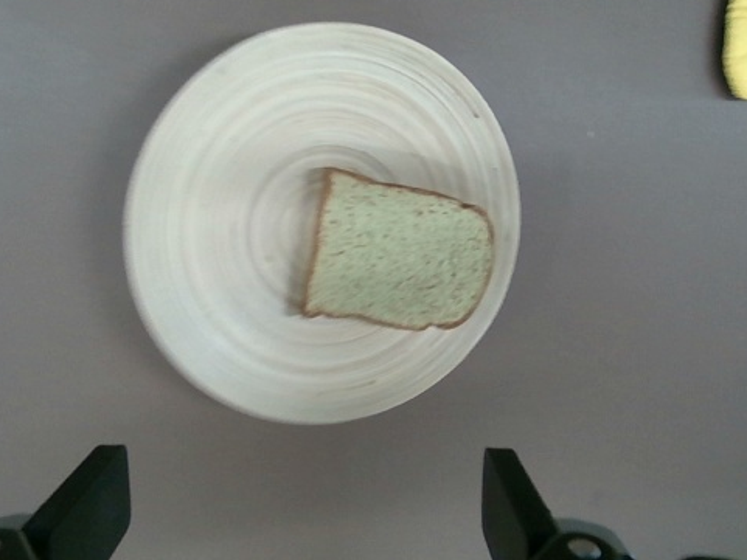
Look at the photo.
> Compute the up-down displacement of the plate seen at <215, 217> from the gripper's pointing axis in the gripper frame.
Roughly 66 millimeters up.
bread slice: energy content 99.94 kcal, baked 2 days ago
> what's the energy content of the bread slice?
the bread slice has an energy content of 99.94 kcal.
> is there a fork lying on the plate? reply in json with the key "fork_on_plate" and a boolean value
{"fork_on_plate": false}
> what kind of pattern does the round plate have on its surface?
concentric rings, like wood grain
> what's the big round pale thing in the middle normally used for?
serving or holding food
